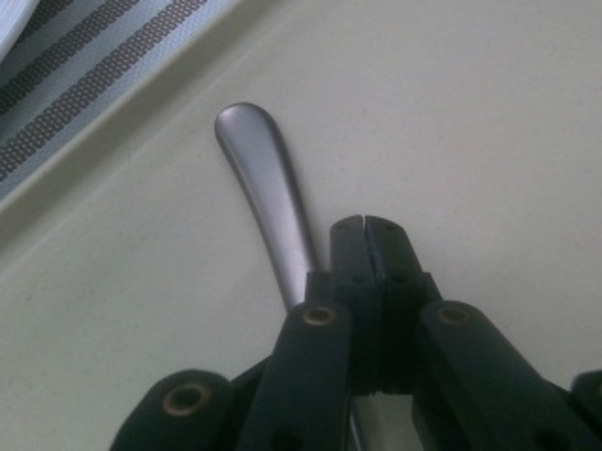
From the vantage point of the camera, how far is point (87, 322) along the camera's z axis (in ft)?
0.39

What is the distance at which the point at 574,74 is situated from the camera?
0.428 feet

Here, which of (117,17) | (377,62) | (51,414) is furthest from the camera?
(117,17)

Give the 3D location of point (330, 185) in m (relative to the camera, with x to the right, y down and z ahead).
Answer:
(0.009, -0.012, 0.125)

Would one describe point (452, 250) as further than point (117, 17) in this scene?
No

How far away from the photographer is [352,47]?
0.14 meters

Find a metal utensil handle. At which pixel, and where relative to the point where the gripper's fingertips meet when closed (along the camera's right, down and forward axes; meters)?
[266, 188], offset (-0.026, -0.019, 0.010)

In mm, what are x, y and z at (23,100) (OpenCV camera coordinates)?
(-98, -44, 149)

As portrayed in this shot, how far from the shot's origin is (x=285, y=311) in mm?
112

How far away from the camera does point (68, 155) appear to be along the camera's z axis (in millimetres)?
124

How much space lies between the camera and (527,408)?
0.163 ft

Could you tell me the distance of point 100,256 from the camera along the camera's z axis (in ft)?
0.41

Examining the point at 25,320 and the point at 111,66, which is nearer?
the point at 25,320

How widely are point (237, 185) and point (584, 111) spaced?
0.11m

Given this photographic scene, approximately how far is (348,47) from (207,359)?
11.0cm

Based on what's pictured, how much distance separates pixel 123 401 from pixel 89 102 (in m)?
0.10

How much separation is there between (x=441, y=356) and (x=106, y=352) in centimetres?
9.3

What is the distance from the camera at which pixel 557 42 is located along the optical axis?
0.14 m
